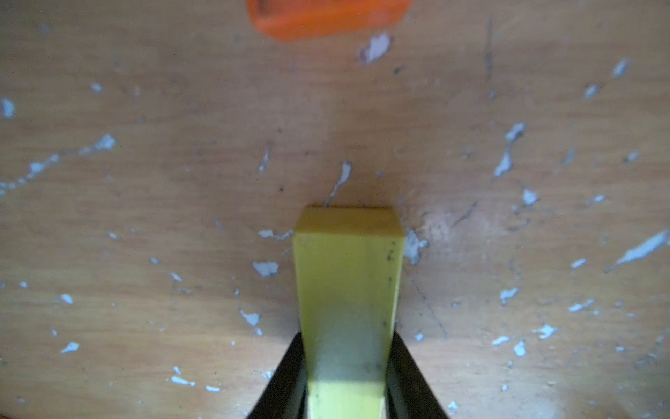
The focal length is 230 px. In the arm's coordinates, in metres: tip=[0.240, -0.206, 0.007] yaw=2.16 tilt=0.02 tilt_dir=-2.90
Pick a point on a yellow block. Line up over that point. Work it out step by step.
Yellow block: pixel (340, 294)
Where the gripper would land: (343, 345)
Gap right in the image ≈ -0.001 m
Gap up in the image ≈ 0.037 m
Image right, in the arm's axes = (cos(yaw), sin(yaw)) = (cos(2.16), sin(2.16)) = (-0.556, 0.831)
Image up, in the arm's axes = (-sin(yaw), cos(yaw)) = (-0.831, -0.556)
Move = gap right * image right + gap up * image up = -0.001 * (-0.556, 0.831) + 0.037 * (-0.831, -0.556) = (-0.030, -0.021) m
New position = tip + move = (0.240, -0.206) + (-0.030, -0.021) = (0.210, -0.227) m
Length of the move = sqrt((-0.030)^2 + (-0.021)^2) = 0.037 m
Lined up before the move (within 0.02 m)? 0.037 >= 0.02, so no
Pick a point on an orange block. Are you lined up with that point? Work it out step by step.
Orange block: pixel (287, 19)
Where the gripper would land: (343, 345)
Gap right in the image ≈ -0.011 m
Gap up in the image ≈ 0.100 m
Image right, in the arm's axes = (cos(yaw), sin(yaw)) = (cos(2.16), sin(2.16)) = (-0.556, 0.831)
Image up, in the arm's axes = (-sin(yaw), cos(yaw)) = (-0.831, -0.556)
Move = gap right * image right + gap up * image up = -0.011 * (-0.556, 0.831) + 0.100 * (-0.831, -0.556) = (-0.077, -0.065) m
New position = tip + move = (0.240, -0.206) + (-0.077, -0.065) = (0.163, -0.271) m
Length of the move = sqrt((-0.077)^2 + (-0.065)^2) = 0.101 m
Lined up (within 0.02 m)? 0.101 >= 0.02, so no
